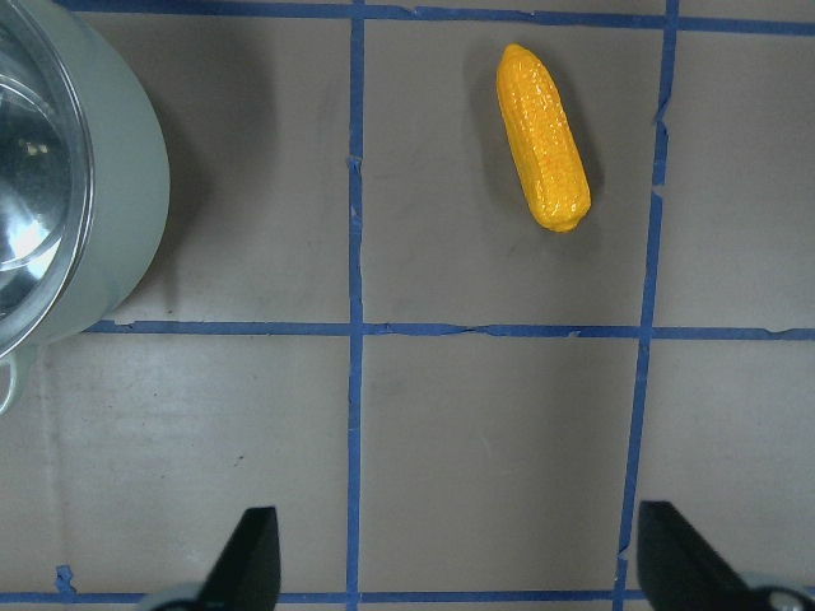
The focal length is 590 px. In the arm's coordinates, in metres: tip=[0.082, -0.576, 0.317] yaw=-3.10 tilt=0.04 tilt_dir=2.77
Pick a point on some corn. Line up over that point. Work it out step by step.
Corn: pixel (541, 143)
Where the gripper would land: (413, 335)
Gap right in the picture ≈ 0.092 m
Gap up in the picture ≈ 0.143 m
Picture right, in the arm's axes = (cos(yaw), sin(yaw)) = (cos(-3.10), sin(-3.10)) = (-0.999, -0.042)
Picture up, in the arm's axes = (-sin(yaw), cos(yaw)) = (0.042, -0.999)
Move = gap right × picture right + gap up × picture up = 0.092 × (-0.999, -0.042) + 0.143 × (0.042, -0.999) = (-0.086, -0.147) m
Target = tip + move = (0.082, -0.576) + (-0.086, -0.147) = (-0.004, -0.723) m
Distance to move = √((-0.086)² + (-0.147)²) = 0.170 m
Lined up to begin with (within 0.02 m)? 0.170 ≥ 0.02, so no
